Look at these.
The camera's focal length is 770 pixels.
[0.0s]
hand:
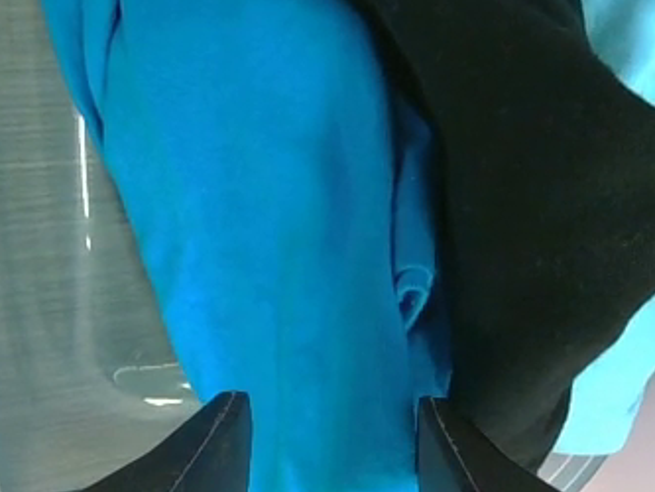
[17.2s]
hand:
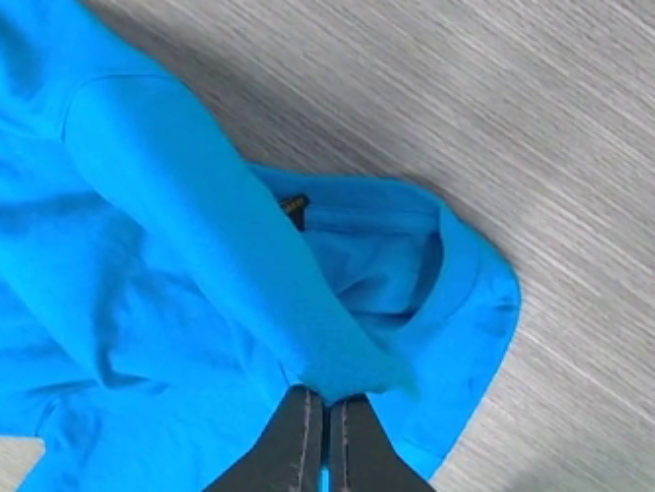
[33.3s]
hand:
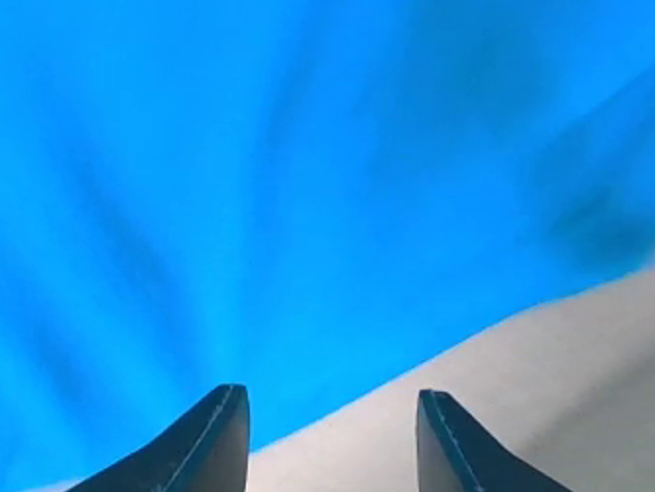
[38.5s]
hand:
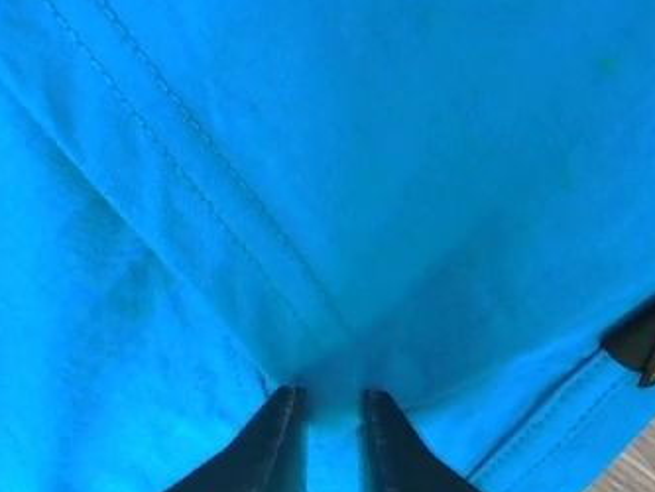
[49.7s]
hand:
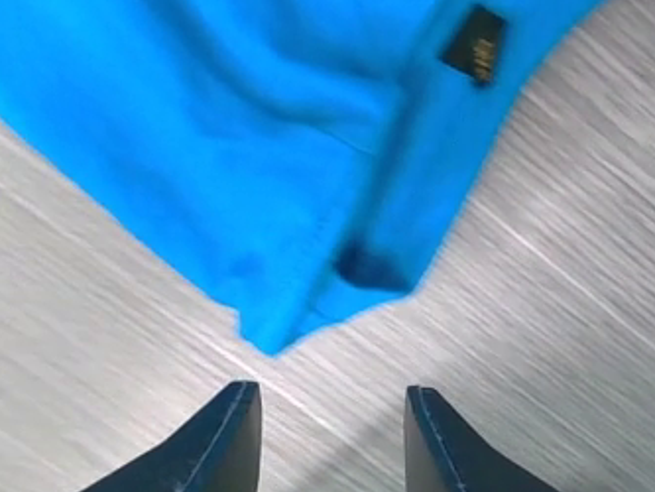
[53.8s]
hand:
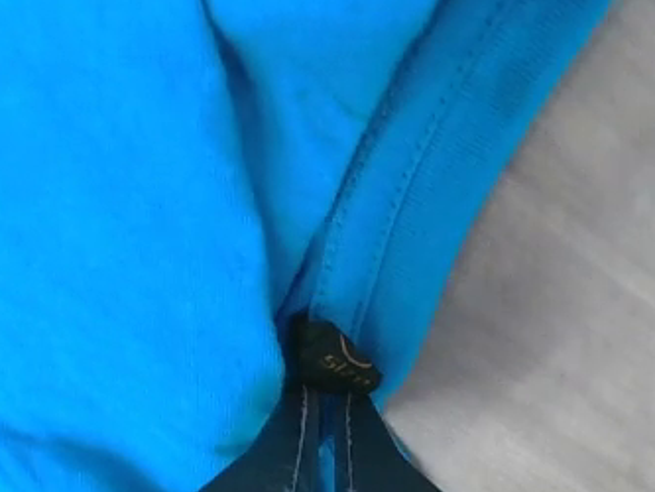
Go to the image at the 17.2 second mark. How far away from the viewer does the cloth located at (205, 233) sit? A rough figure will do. About 22 cm.
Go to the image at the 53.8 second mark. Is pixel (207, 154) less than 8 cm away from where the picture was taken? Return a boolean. False
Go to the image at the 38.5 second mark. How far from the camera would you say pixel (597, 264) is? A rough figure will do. About 13 cm.
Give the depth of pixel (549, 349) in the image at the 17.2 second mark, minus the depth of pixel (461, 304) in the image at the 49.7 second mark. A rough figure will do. 10 cm.
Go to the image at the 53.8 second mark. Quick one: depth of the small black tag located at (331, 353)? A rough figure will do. About 14 cm.
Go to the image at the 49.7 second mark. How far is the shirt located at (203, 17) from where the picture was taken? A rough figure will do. About 21 cm.
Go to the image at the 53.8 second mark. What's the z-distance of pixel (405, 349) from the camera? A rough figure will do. About 14 cm.
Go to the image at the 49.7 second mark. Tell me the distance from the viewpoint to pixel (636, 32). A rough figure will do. About 20 cm.
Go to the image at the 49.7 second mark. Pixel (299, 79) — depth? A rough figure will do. About 21 cm.
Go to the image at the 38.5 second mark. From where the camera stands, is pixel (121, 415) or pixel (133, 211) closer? Pixel (133, 211).
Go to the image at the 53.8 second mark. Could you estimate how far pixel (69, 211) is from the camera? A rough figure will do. About 14 cm.
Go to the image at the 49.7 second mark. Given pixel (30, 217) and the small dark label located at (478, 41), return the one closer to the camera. The small dark label located at (478, 41).
